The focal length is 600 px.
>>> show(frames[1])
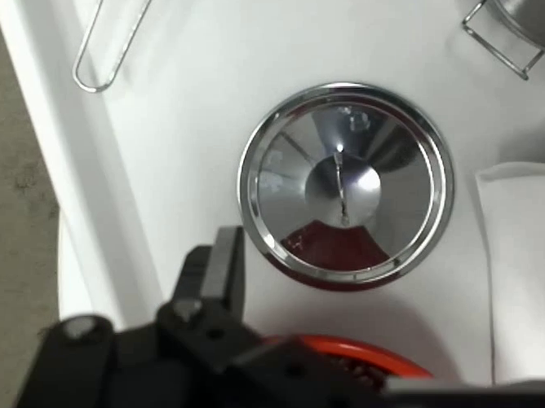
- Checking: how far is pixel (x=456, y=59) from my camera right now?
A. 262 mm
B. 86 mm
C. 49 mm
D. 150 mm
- A
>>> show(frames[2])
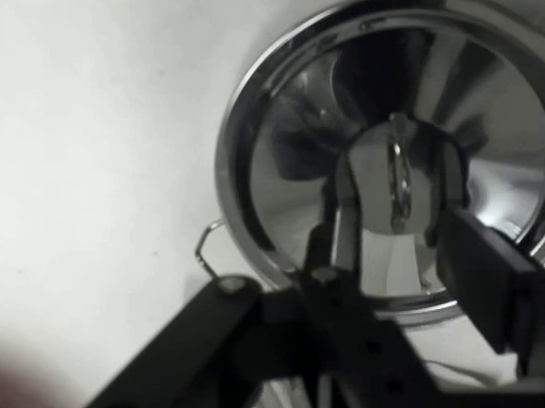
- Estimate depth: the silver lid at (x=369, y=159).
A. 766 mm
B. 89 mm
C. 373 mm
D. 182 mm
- D
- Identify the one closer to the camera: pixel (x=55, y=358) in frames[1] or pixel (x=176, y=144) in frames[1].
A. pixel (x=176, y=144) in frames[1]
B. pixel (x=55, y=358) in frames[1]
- B
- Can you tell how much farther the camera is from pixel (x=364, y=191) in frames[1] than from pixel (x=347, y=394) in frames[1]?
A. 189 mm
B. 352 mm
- A
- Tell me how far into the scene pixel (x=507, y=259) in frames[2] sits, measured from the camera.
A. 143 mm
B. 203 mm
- A
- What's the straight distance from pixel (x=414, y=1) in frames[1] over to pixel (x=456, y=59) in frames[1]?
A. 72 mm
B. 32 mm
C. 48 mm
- B
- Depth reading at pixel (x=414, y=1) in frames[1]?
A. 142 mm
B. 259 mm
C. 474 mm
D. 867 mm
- B
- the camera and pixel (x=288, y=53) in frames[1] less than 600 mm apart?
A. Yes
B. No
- A
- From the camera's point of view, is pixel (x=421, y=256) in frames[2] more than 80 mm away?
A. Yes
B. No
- A
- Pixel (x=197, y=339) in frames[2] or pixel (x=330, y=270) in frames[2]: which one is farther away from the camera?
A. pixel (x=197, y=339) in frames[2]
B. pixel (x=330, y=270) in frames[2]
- B
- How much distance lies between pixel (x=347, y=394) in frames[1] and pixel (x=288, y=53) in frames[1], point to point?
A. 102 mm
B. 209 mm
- B
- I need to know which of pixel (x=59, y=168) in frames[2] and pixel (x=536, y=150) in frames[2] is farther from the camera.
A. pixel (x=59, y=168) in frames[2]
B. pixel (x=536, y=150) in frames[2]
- A
